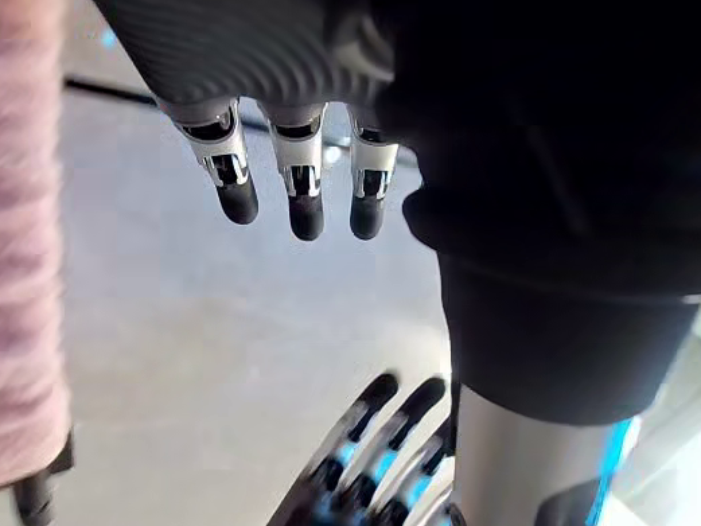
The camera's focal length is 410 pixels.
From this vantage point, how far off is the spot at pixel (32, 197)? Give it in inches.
4.5

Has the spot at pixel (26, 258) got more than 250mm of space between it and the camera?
no

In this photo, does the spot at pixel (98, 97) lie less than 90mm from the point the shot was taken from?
no

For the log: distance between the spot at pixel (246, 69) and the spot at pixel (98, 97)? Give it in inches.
4.7

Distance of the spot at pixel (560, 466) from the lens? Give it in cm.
5.6

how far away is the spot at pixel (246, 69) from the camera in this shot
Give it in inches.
2.7

